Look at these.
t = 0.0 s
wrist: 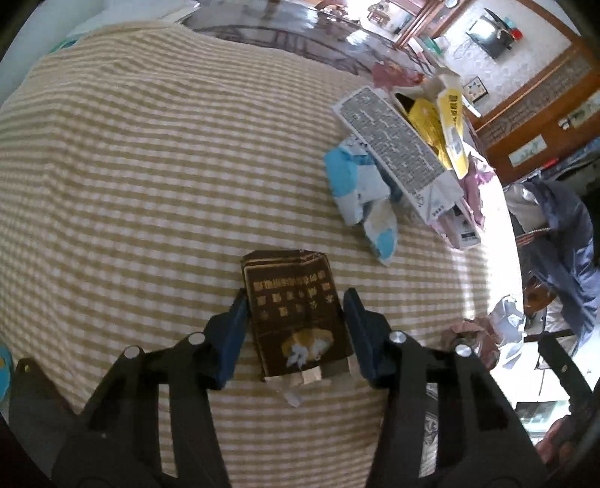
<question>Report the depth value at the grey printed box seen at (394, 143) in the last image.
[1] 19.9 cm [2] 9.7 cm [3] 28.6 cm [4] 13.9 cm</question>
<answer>[4]</answer>
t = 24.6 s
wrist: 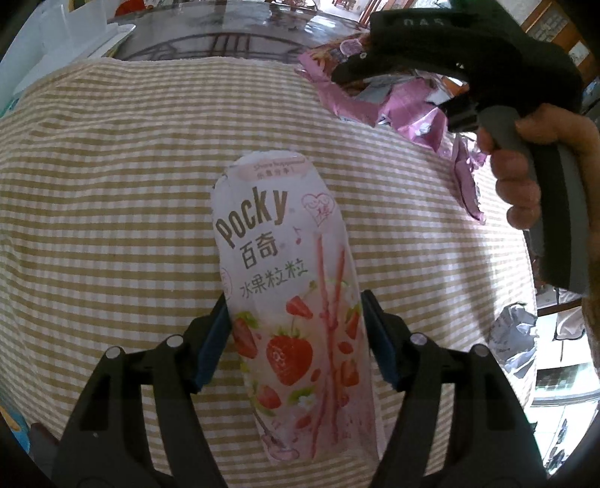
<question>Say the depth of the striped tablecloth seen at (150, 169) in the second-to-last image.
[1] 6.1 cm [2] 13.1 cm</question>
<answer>[2]</answer>
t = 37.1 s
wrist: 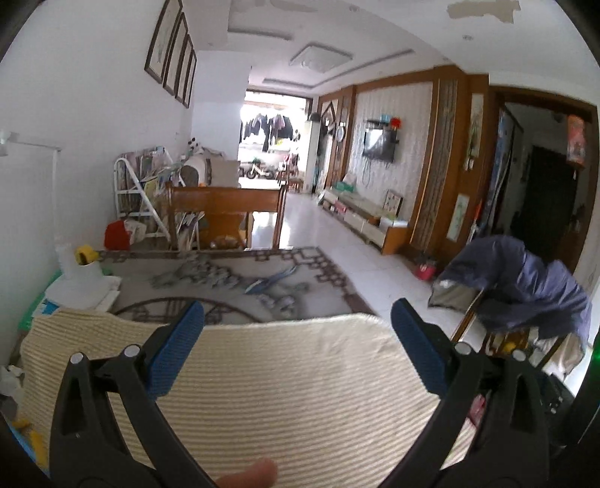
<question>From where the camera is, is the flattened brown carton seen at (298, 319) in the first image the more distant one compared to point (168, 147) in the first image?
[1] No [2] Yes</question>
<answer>[1]</answer>
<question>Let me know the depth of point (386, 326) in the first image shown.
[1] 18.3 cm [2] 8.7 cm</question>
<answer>[2]</answer>
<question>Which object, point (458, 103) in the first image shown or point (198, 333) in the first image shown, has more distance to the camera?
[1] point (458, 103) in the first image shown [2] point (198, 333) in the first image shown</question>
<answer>[1]</answer>
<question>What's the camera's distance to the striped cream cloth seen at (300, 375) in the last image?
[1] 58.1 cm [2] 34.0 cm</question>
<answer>[2]</answer>
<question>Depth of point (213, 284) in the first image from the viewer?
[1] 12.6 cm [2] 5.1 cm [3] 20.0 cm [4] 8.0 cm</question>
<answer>[1]</answer>
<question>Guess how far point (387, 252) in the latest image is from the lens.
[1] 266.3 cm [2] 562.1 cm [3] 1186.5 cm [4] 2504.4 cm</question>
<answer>[1]</answer>
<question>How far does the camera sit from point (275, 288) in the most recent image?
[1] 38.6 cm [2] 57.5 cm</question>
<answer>[2]</answer>
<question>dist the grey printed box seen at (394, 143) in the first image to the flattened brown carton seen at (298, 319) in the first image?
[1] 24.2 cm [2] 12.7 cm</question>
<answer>[2]</answer>
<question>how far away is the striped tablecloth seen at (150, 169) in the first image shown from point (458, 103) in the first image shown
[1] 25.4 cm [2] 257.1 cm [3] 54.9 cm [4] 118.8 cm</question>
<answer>[1]</answer>
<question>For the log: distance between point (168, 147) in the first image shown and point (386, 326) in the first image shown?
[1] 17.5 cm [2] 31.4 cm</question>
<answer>[1]</answer>
